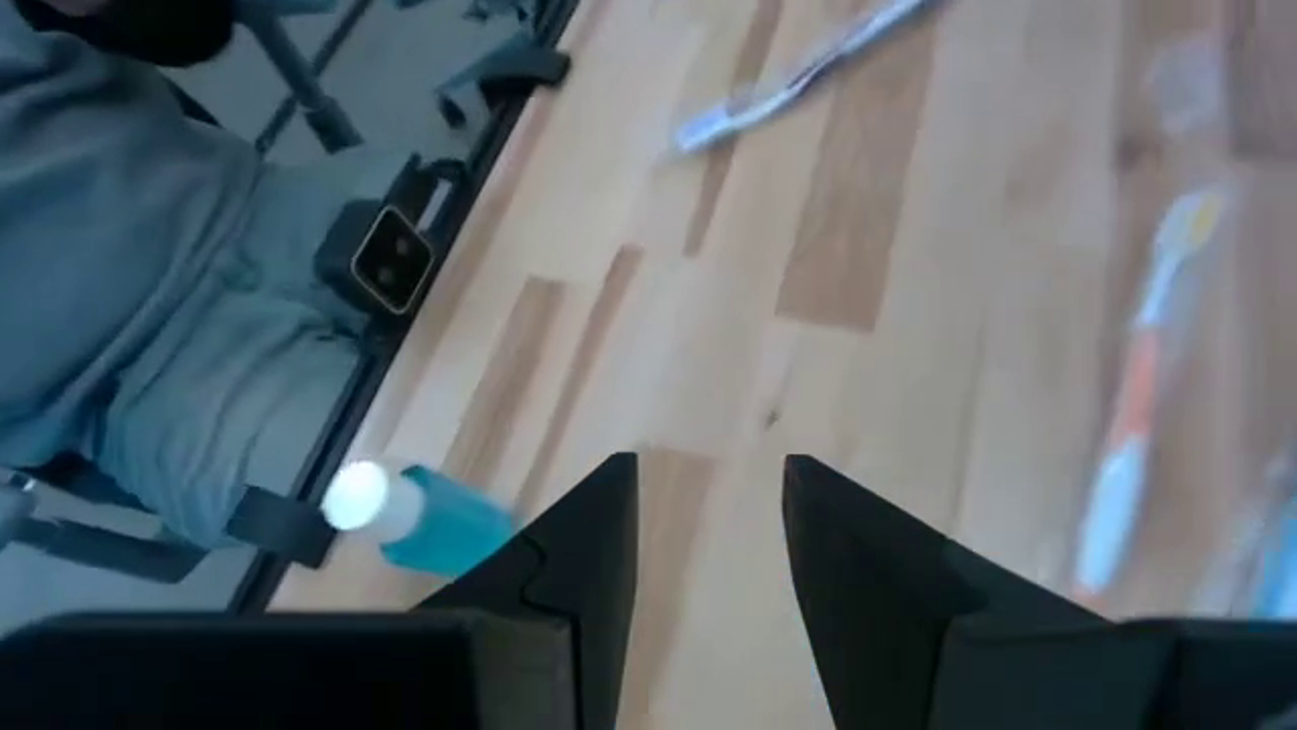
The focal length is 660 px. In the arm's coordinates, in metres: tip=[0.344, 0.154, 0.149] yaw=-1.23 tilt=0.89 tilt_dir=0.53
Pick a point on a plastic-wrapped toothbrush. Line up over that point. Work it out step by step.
Plastic-wrapped toothbrush: pixel (758, 102)
Where the gripper would land: (772, 618)
Error right in the image: about 0.016 m (measured parallel to the ground, though from here the point appears left of the landing spot)
Error up in the image: about 0.265 m
Image right, in the arm's axes = (cos(yaw), sin(yaw)) = (cos(-1.23), sin(-1.23)) = (0.334, -0.942)
Image up, in the arm's axes = (-sin(yaw), cos(yaw)) = (0.942, 0.334)
Move = error right * image right + error up * image up = 0.016 * (0.334, -0.942) + 0.265 * (0.942, 0.334) = (0.255, 0.073) m
New position = tip + move = (0.344, 0.154) + (0.255, 0.073) = (0.599, 0.227) m
Length of the move = sqrt(0.255^2 + 0.073^2) = 0.265 m
Already lined up (within 0.02 m)? 0.265 >= 0.02, so no
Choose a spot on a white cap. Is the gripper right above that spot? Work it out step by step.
White cap: pixel (371, 505)
Where the gripper would land: (772, 618)
Error right in the image: about -0.118 m
Error up in the image: about 0.025 m
Image right, in the arm's axes = (cos(yaw), sin(yaw)) = (cos(-1.23), sin(-1.23)) = (0.334, -0.942)
Image up, in the arm's axes = (-sin(yaw), cos(yaw)) = (0.942, 0.334)
Move = error right * image right + error up * image up = -0.118 * (0.334, -0.942) + 0.025 * (0.942, 0.334) = (-0.016, 0.120) m
New position = tip + move = (0.344, 0.154) + (-0.016, 0.120) = (0.328, 0.274) m
Length of the move = sqrt((-0.016)^2 + 0.120^2) = 0.121 m
Lined up (within 0.02 m)? 0.121 >= 0.02, so no
